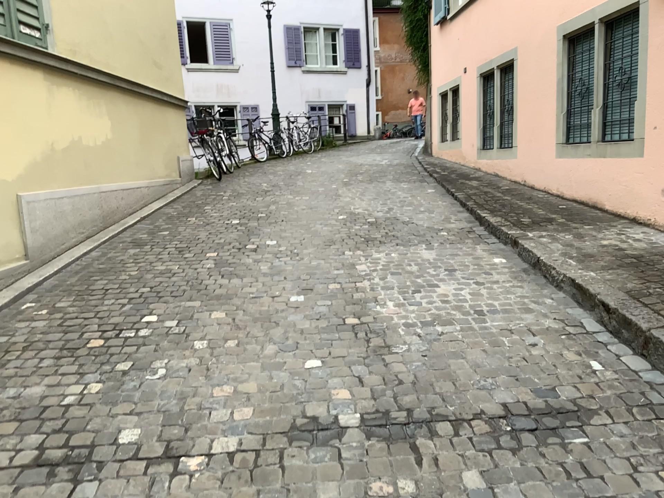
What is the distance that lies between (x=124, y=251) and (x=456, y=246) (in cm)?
292

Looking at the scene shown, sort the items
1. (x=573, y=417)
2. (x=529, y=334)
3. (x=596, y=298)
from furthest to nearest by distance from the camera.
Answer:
(x=596, y=298)
(x=529, y=334)
(x=573, y=417)

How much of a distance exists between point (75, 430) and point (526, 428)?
1874 millimetres

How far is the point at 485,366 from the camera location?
274 cm

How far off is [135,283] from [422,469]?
2.81 metres

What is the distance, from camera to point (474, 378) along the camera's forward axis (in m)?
2.62

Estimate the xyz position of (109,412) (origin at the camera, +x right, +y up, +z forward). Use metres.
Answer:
(-0.96, -0.72, 2.45)

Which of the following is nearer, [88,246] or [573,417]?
[573,417]

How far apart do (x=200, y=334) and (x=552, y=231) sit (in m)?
3.21

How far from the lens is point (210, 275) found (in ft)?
13.9

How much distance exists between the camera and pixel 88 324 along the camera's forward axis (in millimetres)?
3408

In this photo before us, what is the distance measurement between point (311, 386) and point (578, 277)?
1.94 meters

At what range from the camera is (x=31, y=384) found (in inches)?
107

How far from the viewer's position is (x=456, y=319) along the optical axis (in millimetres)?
3293

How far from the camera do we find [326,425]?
2314mm

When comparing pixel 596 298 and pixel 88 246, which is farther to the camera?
pixel 88 246

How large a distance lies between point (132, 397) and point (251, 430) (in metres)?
0.66

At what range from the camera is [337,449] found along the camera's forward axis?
2162mm

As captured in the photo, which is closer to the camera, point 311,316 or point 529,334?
point 529,334

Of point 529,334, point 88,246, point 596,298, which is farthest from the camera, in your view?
point 88,246

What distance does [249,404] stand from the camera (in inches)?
97.8

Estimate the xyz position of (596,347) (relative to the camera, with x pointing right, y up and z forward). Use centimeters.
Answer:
(140, -51, 286)

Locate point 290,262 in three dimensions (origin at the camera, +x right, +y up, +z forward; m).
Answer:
(-0.29, -0.10, 4.49)
